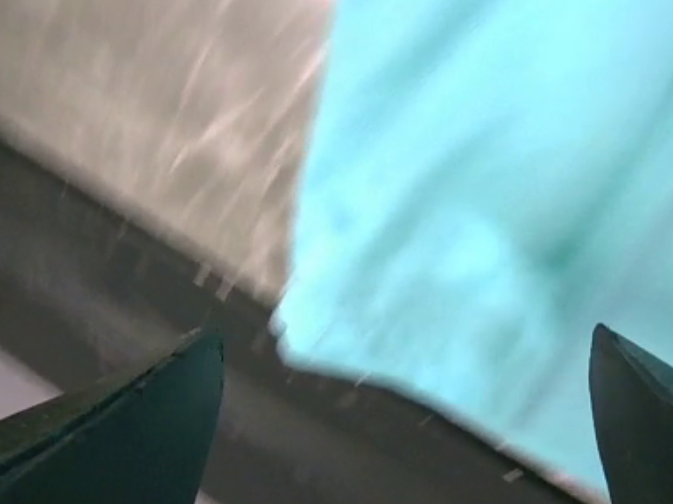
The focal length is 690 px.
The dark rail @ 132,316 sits 31 cm from the camera.
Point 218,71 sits 24 cm from the camera.
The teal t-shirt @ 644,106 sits 18 cm from the camera.
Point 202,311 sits 29 cm from the camera.
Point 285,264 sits 26 cm from the camera.
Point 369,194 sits 22 cm from the camera.
